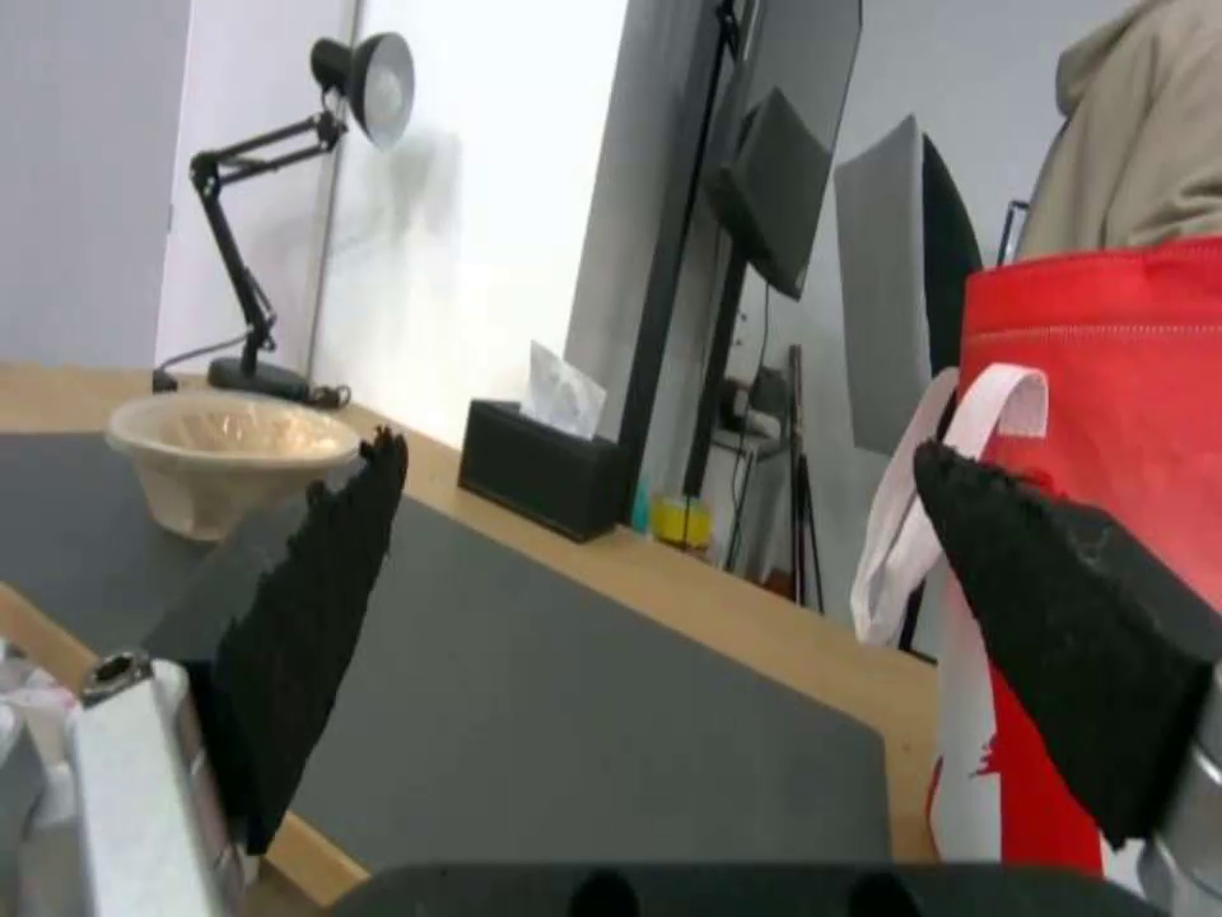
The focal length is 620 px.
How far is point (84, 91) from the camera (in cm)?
110.2
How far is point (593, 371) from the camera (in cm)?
109.5
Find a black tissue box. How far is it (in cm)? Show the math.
Pixel: (558, 479)
Endpoints: (463, 439), (623, 503)
Size in the image = sqrt((623 - 463)**2 + (503 - 439)**2) = 172 px
Real size ~ 23.4 cm
Distance from the camera = focal length * real size / size in the image = 620 * 23.4 / 172 = 84.3 cm
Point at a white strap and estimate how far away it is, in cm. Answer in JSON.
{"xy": [1007, 396], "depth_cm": 24.7}
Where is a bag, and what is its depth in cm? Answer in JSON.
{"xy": [1088, 383], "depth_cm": 23.2}
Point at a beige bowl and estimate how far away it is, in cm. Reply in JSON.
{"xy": [252, 437], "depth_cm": 59.3}
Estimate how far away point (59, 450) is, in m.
0.555
